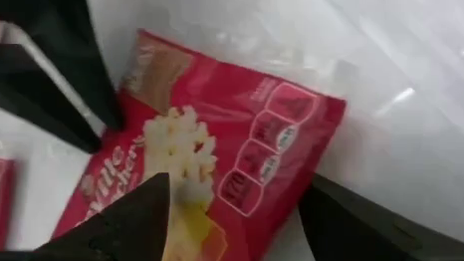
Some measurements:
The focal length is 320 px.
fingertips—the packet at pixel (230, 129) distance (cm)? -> roughly 1.9cm
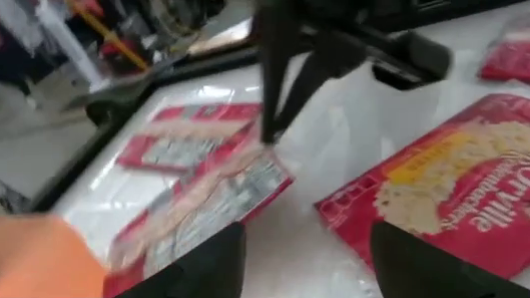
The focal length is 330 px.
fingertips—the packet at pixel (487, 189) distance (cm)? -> roughly 12.4cm
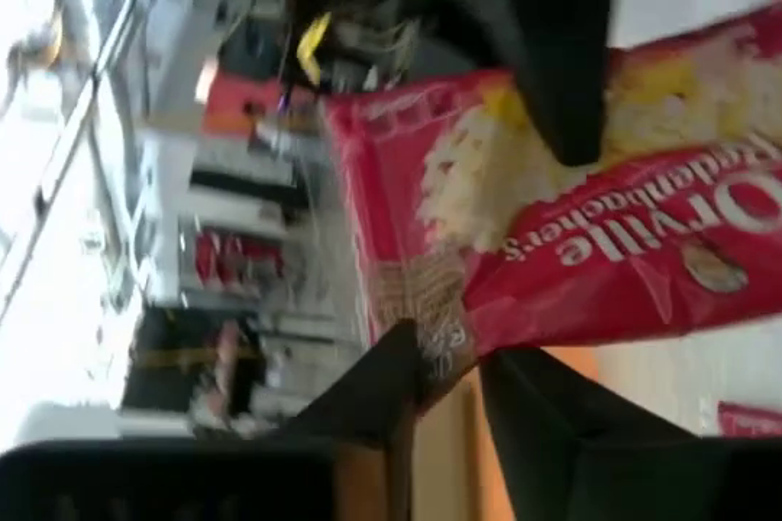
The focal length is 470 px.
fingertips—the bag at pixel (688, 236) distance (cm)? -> roughly 5.8cm
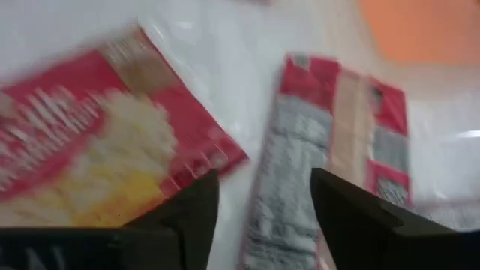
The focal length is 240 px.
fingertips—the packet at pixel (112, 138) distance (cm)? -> roughly 7.4cm
